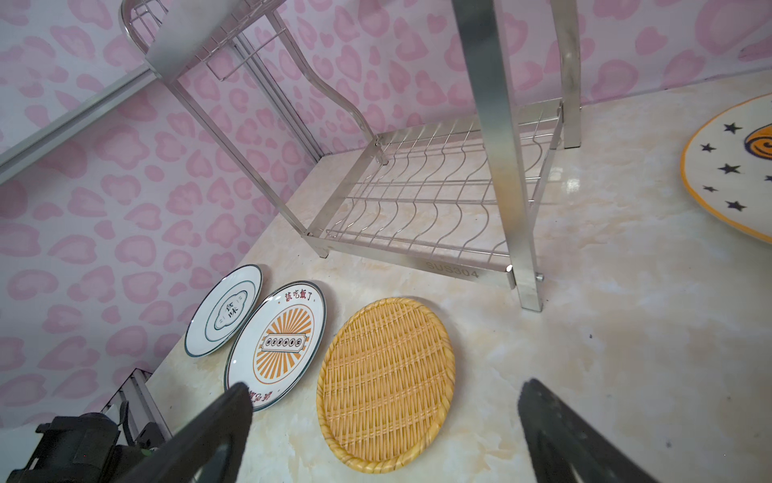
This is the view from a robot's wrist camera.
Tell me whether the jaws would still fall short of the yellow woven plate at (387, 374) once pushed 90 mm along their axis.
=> Yes
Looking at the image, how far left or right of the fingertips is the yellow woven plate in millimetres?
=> 4 mm to the right
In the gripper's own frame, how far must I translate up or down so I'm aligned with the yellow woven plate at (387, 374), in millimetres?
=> 190 mm down
